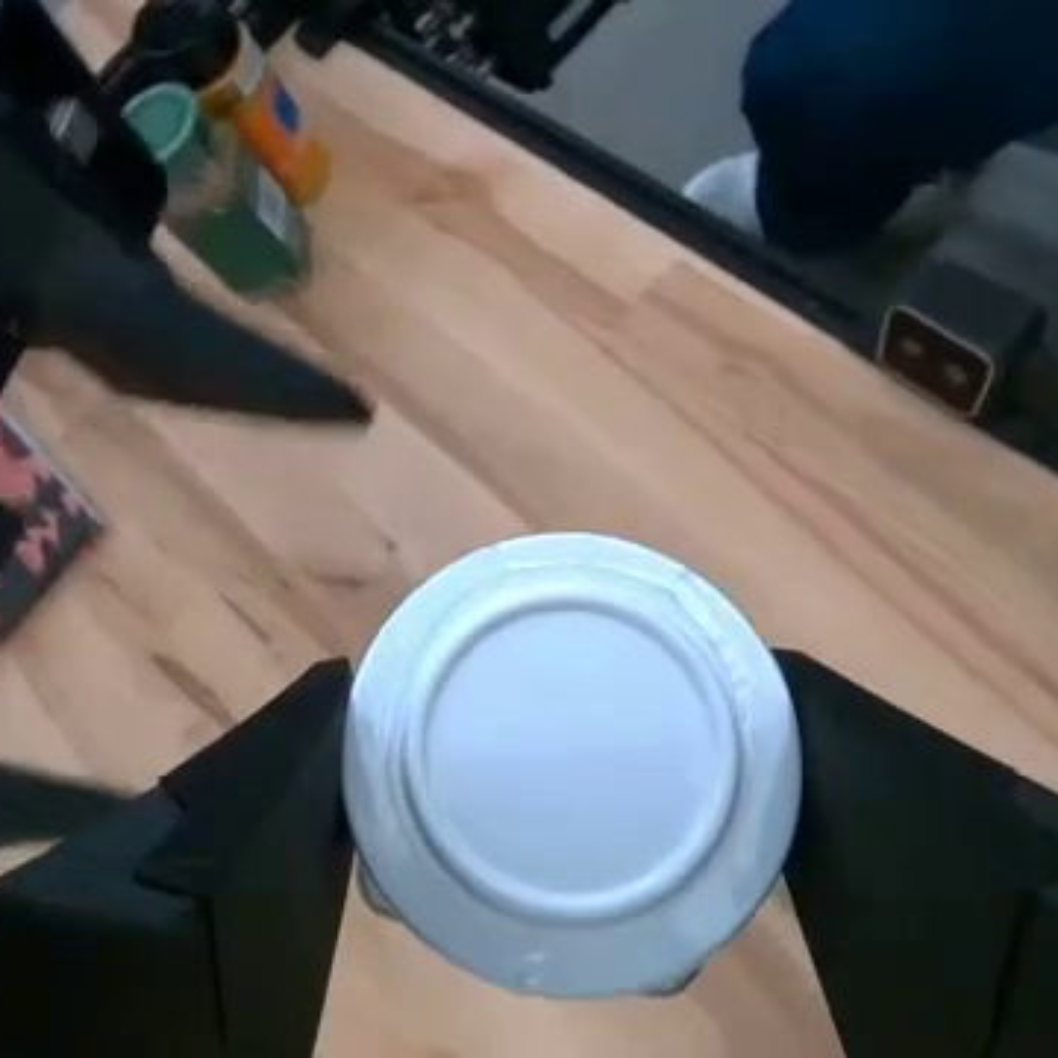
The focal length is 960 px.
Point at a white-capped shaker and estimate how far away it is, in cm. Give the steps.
Pixel: (568, 762)
Opposite edges: (571, 533), (571, 997)
Size in pixels = 997 - 533 = 464 px
Actual size ≈ 4.3 cm
Distance from the camera = focal length · actual size / size in pixels = 960 · 4.3 / 464 = 8.9 cm
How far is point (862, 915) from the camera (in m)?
0.080
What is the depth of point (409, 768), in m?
0.088
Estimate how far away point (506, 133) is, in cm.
48.2
